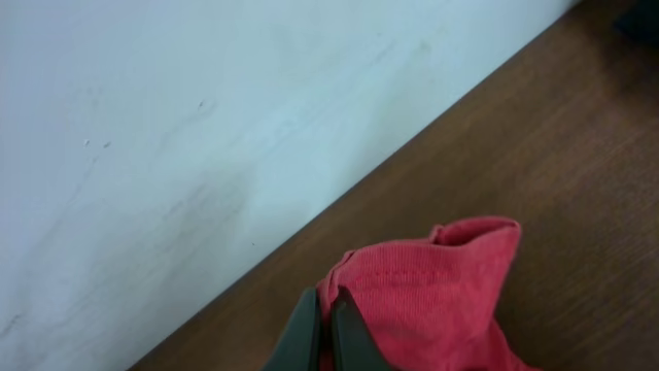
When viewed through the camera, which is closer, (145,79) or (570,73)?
(145,79)

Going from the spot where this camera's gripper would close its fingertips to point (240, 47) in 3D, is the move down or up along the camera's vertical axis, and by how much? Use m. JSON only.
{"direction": "up", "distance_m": 0.131}

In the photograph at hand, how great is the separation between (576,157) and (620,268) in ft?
0.333

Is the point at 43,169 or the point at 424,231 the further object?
the point at 424,231

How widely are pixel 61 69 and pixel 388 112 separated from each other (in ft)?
0.874

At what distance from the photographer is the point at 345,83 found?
297 millimetres

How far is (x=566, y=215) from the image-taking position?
285mm

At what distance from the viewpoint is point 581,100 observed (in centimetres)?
32.0

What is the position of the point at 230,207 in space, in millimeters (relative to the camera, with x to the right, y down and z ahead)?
(-100, 22, 334)

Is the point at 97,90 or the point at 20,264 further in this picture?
the point at 20,264

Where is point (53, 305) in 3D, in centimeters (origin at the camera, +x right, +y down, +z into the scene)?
(-26.3, 11.4, 31.4)

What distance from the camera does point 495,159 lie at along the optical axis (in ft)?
1.099

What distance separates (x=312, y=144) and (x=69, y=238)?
222 millimetres

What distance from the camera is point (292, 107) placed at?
0.288m

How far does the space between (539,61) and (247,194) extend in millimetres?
340

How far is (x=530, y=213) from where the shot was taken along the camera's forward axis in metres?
0.299

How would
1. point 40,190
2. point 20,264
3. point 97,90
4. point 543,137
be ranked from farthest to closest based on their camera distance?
1. point 543,137
2. point 20,264
3. point 40,190
4. point 97,90

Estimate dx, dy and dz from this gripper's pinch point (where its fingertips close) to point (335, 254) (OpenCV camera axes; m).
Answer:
(0.006, 0.043, 0.282)

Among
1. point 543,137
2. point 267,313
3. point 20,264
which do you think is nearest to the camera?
point 20,264

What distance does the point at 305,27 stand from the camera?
0.805 feet

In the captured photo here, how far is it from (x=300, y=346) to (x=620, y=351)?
28.6 cm

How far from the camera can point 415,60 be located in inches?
12.43

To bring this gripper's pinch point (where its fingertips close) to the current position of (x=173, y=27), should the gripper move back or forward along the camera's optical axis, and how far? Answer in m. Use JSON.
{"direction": "forward", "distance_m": 0.112}

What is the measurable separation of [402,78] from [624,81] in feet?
0.675

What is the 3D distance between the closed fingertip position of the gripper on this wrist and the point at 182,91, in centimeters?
20.2

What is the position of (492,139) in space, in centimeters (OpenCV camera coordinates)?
(16.8, -4.8, 34.5)

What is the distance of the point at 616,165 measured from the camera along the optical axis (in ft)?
0.929
